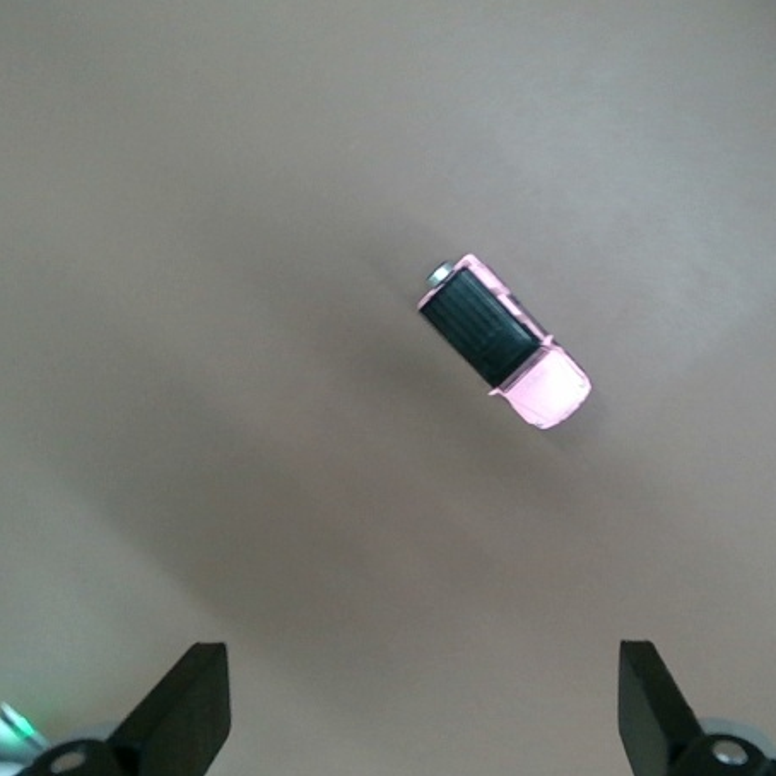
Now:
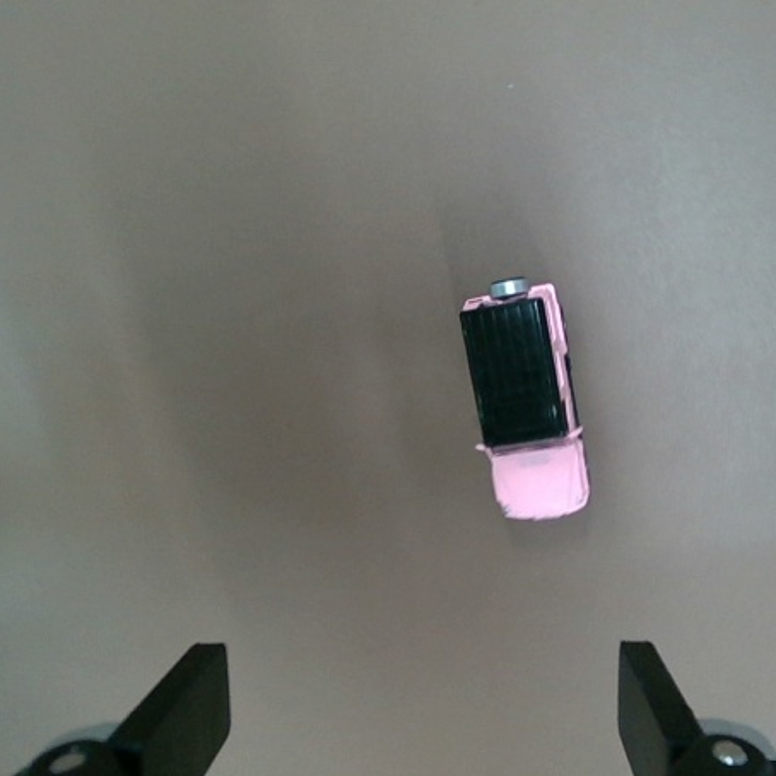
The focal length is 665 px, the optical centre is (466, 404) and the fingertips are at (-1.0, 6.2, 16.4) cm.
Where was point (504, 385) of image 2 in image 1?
[478, 338]
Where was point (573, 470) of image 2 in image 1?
[565, 367]
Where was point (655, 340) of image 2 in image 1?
[563, 246]
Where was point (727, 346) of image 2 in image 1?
[613, 217]
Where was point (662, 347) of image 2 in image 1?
[570, 247]
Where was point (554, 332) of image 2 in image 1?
[489, 283]
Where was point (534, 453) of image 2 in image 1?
[531, 372]
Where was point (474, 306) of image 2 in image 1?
[425, 301]
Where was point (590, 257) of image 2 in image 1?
[483, 219]
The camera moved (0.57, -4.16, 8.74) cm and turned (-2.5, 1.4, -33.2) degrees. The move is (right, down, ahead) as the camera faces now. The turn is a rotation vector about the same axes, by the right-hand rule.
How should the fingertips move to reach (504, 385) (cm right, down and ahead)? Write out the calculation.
Same point in image 1: (478, 338)
Lens distortion: small
With the camera's turn undone = (478, 338) rotated by (2.5, -1.4, 33.2) degrees = (505, 323)
Shift in y = 323 - 385 = -62 px
Pixels from centre = 323 - 404 = -81 px
Depth = (focal length · move down - pixels from centre · move ahead) / shift = (665 · (-4.16) - (-81) · 8.74) / (-62) = (-2766.4 - (-707.94)) / (-62) = -2058.46 / (-62) = 33.2 cm
Right of the camera = (x - centre x) · depth / focal length = (504 - 466) · 33.2 / 665 = 1.9 cm
Down from the camera = (y - centre y) · depth / focal length = (385 - 404) · 33.2 / 665 = -0.9 cm
From the fingertips = (right, down, depth) - fingertips = (1.9, -0.9, 33.2) - (-1.0, 6.2, 16.4) = (2.9, -7.1, 16.8) cm
Between the fingers? no
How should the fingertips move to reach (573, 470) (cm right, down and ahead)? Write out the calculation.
Same point in image 1: (565, 367)
Lens distortion: small
With the camera's turn undone = (565, 367) rotated by (2.5, -1.4, 33.2) degrees = (562, 395)
Shift in y = 395 - 470 = -75 px
Pixels from centre = 395 - 404 = -9 px
Depth = (focal length · move down - pixels from centre · move ahead) / shift = (665 · (-4.16) - (-9) · 8.74) / (-75) = (-2766.4 - (-78.66)) / (-75) = -2687.74 / (-75) = 35.8 cm
Right of the camera = (x - centre x) · depth / focal length = (573 - 466) · 35.8 / 665 = 5.8 cm
Down from the camera = (y - centre y) · depth / focal length = (470 - 404) · 35.8 / 665 = 3.6 cm
From the fingertips = (right, down, depth) - fingertips = (5.8, 3.6, 35.8) - (-1.0, 6.2, 16.4) = (6.8, -2.6, 19.4) cm
Between the fingers? no
